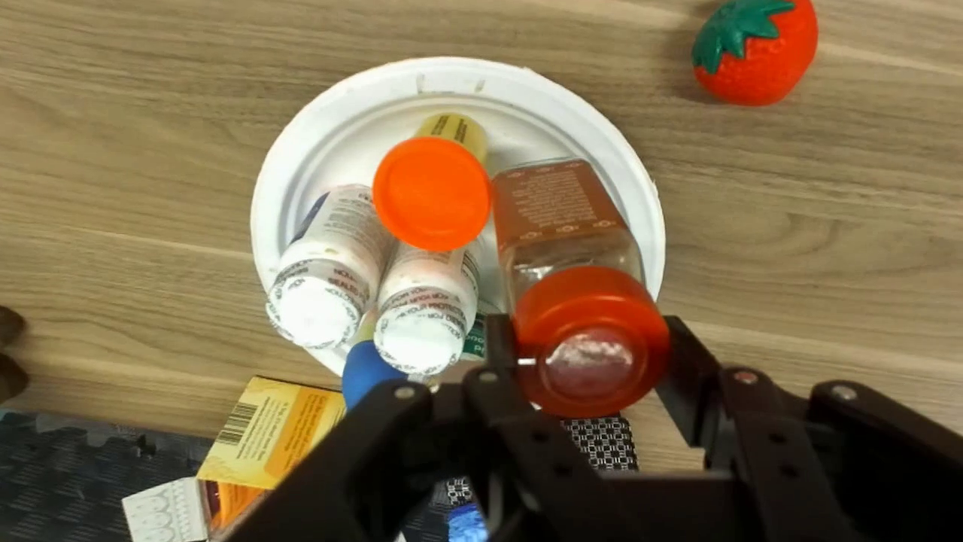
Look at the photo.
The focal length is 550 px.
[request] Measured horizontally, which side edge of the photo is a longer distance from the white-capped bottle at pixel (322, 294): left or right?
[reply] right
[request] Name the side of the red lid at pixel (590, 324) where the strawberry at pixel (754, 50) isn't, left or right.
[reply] left
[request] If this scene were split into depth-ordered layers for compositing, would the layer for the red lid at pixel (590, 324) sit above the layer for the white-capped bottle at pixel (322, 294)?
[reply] yes
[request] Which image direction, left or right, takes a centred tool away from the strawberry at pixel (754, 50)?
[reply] left
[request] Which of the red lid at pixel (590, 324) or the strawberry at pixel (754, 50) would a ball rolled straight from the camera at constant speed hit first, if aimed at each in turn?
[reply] the red lid
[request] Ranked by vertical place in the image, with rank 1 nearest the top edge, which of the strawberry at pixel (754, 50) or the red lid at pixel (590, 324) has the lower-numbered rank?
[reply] the strawberry
